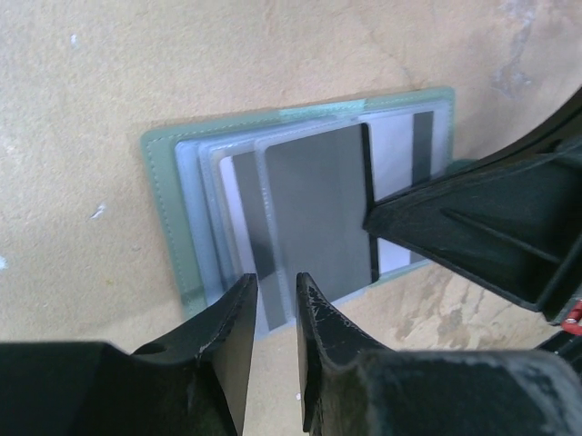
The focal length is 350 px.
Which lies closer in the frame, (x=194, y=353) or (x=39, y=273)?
(x=194, y=353)

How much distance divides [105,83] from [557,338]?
1.394 ft

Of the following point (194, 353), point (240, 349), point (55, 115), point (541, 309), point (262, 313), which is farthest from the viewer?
point (262, 313)

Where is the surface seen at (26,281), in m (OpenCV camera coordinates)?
(-0.100, 0.022, 0.130)

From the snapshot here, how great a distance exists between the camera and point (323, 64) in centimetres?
15.7

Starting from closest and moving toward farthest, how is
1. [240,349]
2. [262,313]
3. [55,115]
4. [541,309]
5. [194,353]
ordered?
1. [194,353]
2. [240,349]
3. [55,115]
4. [541,309]
5. [262,313]

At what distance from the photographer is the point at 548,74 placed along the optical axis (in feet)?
0.74

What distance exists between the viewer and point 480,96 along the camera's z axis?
0.20 metres

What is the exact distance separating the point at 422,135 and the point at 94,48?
15.7 centimetres

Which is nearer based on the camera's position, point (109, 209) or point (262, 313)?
point (109, 209)

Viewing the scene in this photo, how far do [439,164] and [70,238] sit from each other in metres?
0.19

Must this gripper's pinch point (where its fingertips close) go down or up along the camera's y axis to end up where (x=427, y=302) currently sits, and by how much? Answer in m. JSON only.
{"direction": "down", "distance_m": 0.030}

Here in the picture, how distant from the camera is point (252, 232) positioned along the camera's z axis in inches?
6.47

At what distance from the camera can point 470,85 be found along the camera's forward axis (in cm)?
19.8

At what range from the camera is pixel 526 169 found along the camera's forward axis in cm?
13.6

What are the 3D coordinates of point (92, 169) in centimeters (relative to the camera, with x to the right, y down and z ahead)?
(-7.5, -1.9, 12.9)

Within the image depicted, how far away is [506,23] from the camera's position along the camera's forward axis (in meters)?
0.20

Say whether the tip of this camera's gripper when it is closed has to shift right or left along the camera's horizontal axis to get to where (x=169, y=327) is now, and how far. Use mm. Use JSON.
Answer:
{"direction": "left", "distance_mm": 49}

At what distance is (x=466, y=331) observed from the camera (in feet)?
0.88

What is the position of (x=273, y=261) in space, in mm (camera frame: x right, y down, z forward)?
(-11, 20, 174)

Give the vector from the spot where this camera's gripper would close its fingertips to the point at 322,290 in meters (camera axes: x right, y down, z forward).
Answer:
(0.023, 0.012, 0.043)

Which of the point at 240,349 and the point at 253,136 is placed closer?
the point at 240,349

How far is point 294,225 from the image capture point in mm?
174

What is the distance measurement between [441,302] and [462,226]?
106mm

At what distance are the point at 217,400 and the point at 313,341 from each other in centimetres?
2.4

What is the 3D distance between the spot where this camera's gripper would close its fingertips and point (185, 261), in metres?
0.04
